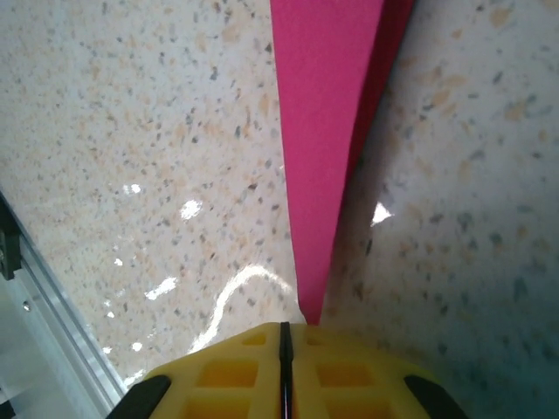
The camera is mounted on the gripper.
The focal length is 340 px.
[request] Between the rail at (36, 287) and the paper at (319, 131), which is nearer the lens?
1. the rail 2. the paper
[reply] 2.
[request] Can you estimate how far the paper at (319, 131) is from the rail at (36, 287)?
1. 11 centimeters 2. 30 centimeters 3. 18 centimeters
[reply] 2.
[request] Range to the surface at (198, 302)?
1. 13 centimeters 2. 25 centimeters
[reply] 1.
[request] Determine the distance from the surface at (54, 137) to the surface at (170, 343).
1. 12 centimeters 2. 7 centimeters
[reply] 1.
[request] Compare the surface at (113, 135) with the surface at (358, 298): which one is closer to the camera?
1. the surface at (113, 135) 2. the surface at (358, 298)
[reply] 2.
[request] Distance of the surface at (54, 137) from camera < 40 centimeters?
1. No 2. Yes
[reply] 2.
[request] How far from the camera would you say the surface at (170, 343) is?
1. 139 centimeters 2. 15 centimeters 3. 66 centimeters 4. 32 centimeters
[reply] 2.
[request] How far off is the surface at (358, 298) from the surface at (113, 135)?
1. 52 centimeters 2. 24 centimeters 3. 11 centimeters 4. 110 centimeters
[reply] 3.
